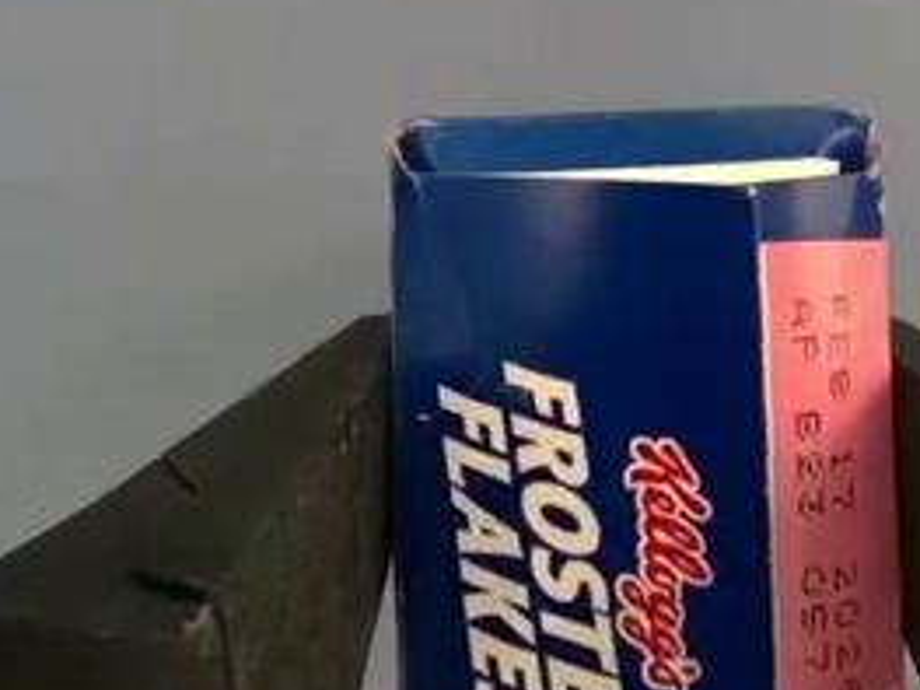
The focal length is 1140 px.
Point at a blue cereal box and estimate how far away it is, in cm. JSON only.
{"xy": [645, 509], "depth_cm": 8.3}
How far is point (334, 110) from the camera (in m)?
0.221
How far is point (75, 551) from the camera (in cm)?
6.3
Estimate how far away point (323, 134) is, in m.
0.221
